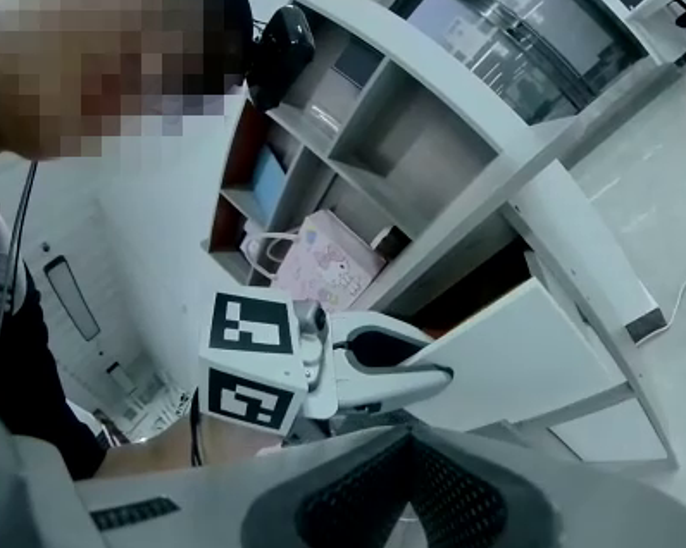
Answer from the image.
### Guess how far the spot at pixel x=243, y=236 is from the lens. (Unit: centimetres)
103.4 cm

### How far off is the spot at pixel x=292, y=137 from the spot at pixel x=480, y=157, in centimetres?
52.1 cm

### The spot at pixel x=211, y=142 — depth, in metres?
0.918 m

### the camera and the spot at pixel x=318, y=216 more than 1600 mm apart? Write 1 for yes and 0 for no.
0

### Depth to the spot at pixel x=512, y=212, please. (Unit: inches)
7.6 in

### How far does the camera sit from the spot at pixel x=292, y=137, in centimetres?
73.9 cm

